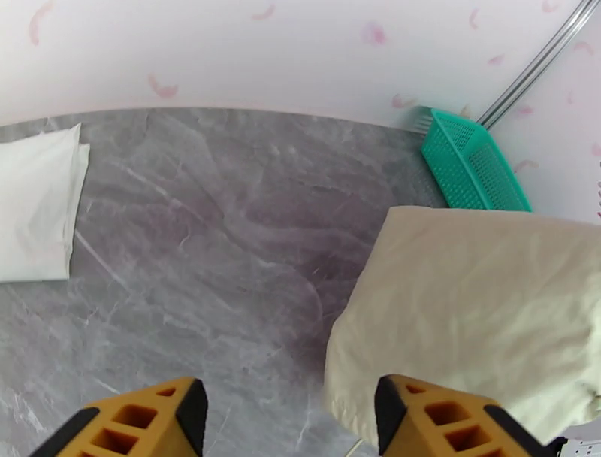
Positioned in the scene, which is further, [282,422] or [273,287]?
[273,287]

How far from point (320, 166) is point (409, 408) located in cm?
48.5

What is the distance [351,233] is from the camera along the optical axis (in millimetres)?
481

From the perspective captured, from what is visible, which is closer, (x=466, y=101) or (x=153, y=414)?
(x=153, y=414)

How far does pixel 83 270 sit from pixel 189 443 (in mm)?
327

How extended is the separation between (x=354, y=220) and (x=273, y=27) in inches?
13.02

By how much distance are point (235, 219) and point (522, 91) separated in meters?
0.779

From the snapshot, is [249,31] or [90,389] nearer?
[90,389]

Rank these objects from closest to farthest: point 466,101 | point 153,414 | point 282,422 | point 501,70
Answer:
point 153,414 < point 282,422 < point 501,70 < point 466,101

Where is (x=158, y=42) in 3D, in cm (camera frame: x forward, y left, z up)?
(36.3, 19.6, 28.2)

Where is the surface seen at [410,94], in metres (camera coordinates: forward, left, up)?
(0.593, -0.255, 0.303)

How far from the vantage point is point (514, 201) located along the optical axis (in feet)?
2.087

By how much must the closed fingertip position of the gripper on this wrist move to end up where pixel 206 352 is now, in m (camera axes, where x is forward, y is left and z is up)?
(0.237, 0.097, -0.083)

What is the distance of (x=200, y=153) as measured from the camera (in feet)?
1.474

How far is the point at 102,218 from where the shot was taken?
35.0 centimetres

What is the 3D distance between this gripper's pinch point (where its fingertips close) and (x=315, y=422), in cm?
29.7

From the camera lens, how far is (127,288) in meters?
0.326

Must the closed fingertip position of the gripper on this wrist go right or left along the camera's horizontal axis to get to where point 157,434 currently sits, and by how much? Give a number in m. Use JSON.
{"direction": "left", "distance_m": 0.033}

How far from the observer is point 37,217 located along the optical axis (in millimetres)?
284

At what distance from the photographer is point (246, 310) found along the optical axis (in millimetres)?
368

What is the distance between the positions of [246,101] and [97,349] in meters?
0.457

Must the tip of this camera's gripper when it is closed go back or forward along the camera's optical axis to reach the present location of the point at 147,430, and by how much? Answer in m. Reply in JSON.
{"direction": "back", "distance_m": 0.033}

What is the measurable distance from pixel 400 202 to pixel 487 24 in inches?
17.01

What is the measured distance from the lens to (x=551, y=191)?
1.836 feet

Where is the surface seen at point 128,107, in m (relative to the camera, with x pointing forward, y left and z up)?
(0.442, 0.275, 0.215)

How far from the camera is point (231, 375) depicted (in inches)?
12.79

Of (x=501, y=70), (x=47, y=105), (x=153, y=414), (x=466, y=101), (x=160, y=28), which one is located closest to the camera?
(x=153, y=414)
